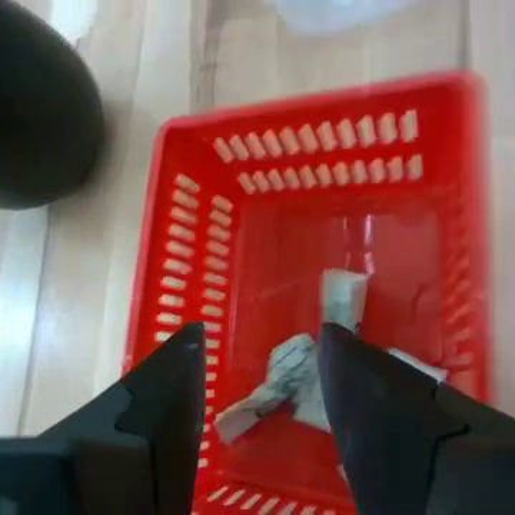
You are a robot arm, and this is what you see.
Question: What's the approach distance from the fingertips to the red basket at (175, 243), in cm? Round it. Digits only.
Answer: 8

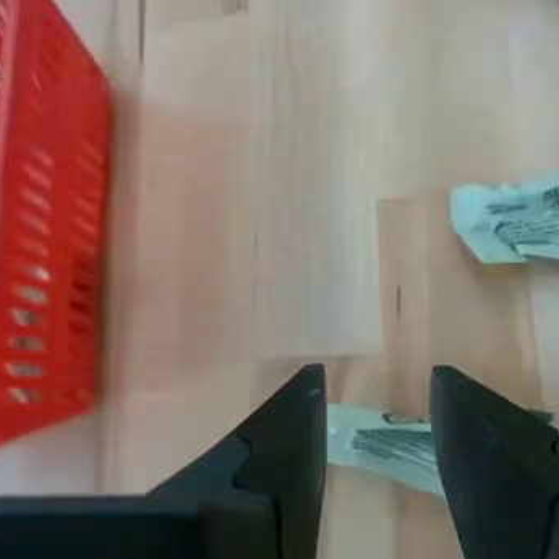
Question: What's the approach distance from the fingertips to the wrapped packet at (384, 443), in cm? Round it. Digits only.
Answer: 3

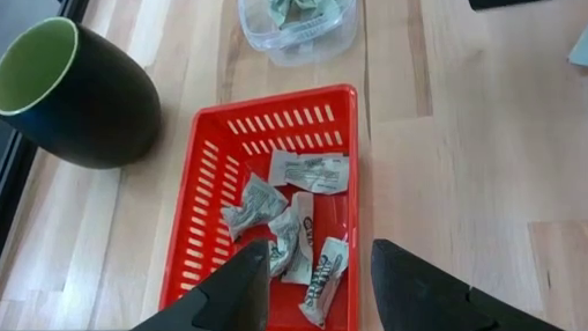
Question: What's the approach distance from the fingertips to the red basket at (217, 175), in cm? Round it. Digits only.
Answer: 16

